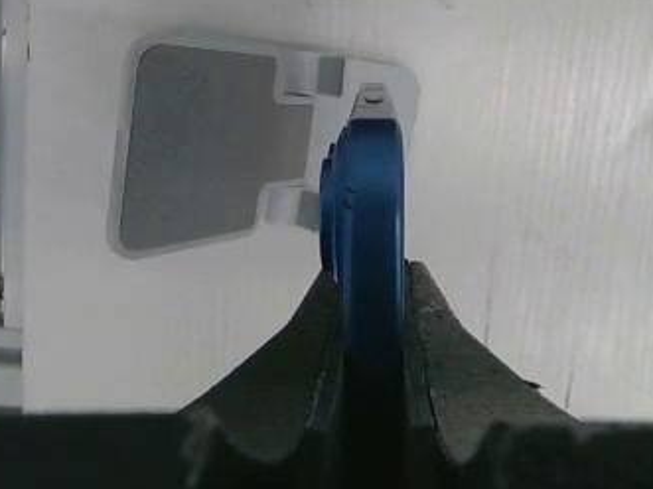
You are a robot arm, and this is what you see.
### Which one is closer to the lens, the surface at (x=590, y=188) or the surface at (x=312, y=79), in this image?
the surface at (x=312, y=79)

### Please report the distance between the lens and the surface at (x=395, y=99).
321mm

### Distance, the surface at (x=312, y=79) to the surface at (x=529, y=243)?
124mm

### If you measured straight from the surface at (x=590, y=306) to the surface at (x=322, y=405) with a ruler, what would you get?
283mm

### Under 510mm from the camera, the surface at (x=529, y=243)? (Y/N)
Y

